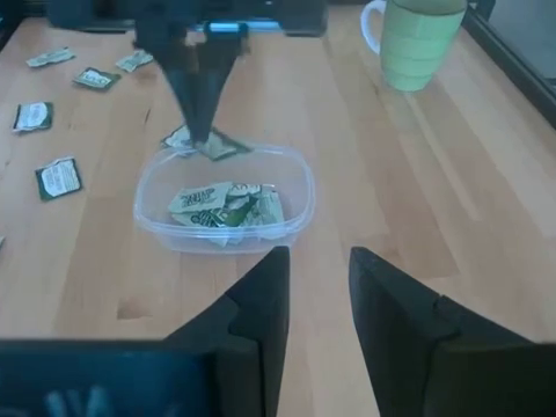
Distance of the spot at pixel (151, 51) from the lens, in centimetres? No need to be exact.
25cm
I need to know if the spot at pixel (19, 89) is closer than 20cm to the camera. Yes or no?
No
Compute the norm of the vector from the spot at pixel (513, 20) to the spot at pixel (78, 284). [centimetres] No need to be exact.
313cm
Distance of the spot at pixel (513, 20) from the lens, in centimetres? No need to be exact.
251cm
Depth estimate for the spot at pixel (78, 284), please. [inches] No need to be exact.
12in
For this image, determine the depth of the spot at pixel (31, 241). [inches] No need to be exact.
13in
